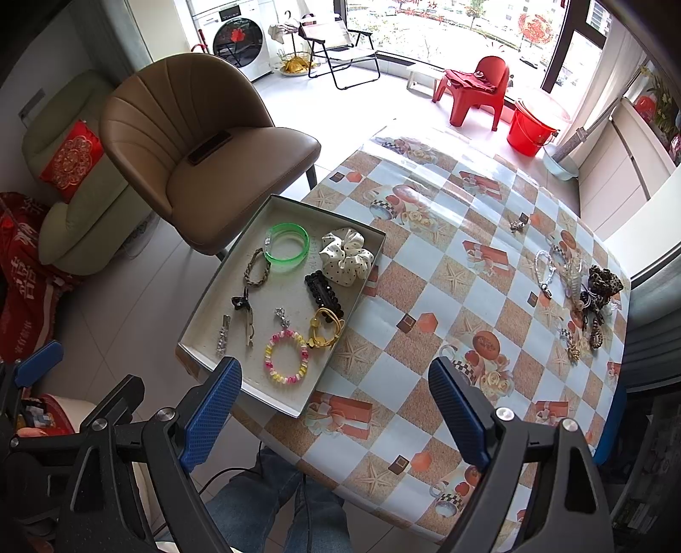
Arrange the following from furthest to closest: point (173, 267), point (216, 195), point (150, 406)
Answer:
point (173, 267), point (150, 406), point (216, 195)

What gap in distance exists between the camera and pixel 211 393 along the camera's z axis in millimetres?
89

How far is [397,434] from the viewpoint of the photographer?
1.022ft

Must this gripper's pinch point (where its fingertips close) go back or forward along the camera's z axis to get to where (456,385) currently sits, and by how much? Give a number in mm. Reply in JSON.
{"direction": "back", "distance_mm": 37}

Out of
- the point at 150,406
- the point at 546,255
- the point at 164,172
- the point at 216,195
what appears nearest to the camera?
the point at 546,255

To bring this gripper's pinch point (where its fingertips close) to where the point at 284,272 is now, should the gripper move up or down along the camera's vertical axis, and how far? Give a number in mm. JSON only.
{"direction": "up", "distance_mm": 66}

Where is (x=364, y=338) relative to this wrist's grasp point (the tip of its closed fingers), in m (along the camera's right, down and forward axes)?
(0.042, 0.030, 0.234)

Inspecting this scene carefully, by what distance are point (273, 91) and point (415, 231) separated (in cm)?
199.6

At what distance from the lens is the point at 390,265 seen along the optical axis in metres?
0.402

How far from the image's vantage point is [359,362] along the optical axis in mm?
352

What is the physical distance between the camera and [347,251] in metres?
0.384

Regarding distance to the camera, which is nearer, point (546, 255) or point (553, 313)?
point (553, 313)

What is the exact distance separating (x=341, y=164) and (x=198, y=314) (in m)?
0.385

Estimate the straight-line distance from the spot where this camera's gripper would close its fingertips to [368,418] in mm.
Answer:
240

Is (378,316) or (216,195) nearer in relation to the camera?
(378,316)

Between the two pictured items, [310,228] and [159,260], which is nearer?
[310,228]

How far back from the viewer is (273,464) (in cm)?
53.7

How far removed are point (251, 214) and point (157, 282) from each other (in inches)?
30.19

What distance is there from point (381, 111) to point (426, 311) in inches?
63.21

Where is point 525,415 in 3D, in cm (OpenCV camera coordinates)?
(30.5, 19.8, 29.9)

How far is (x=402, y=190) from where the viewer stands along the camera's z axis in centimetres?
45.5

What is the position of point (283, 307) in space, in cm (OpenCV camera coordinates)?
(-7.4, 2.4, 37.8)

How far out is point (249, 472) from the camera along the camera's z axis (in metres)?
0.460

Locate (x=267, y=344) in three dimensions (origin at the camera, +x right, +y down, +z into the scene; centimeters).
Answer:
(-9.3, 7.6, 35.9)

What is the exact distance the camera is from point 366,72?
1.656 metres

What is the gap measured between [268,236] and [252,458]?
2.689 feet

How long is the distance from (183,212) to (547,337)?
89.9 cm
